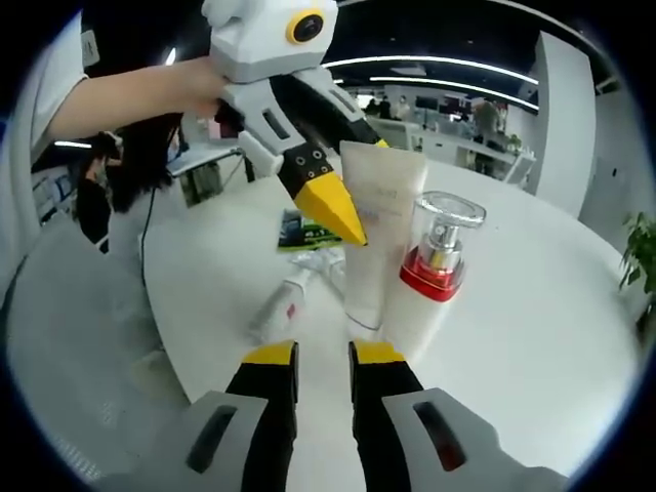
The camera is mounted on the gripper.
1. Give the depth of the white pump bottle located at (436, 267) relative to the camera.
10.8 cm
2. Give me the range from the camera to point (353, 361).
8.9 cm
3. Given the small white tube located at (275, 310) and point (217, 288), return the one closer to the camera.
the small white tube located at (275, 310)
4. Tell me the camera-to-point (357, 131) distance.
13.6 cm
